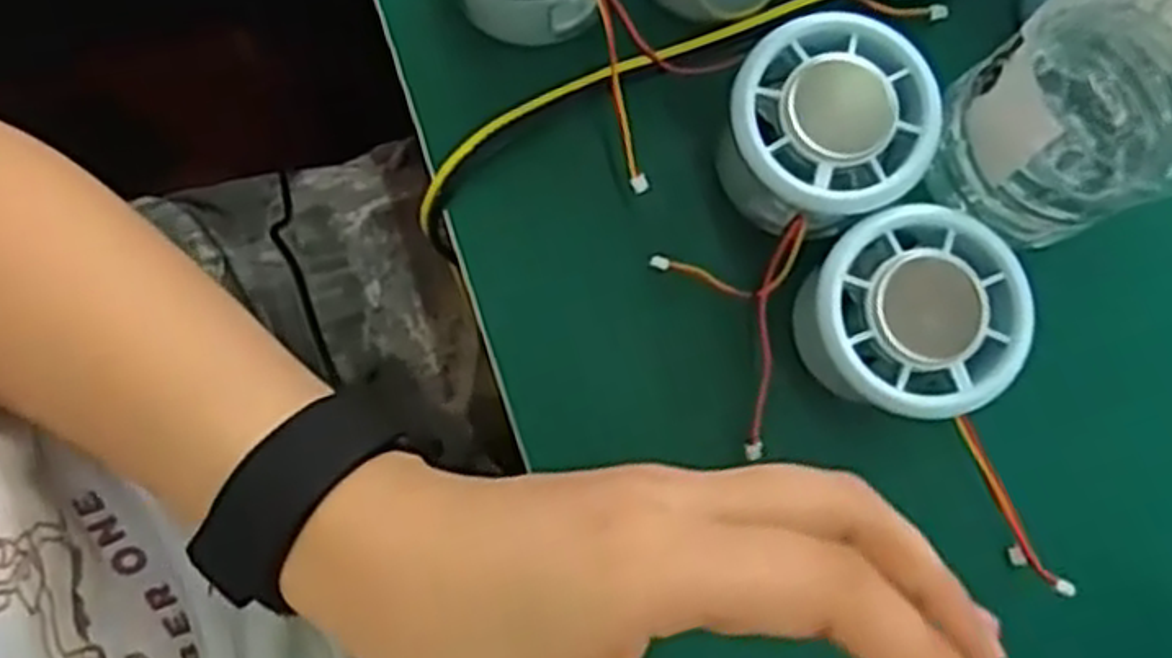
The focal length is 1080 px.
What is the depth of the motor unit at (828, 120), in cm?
32.5
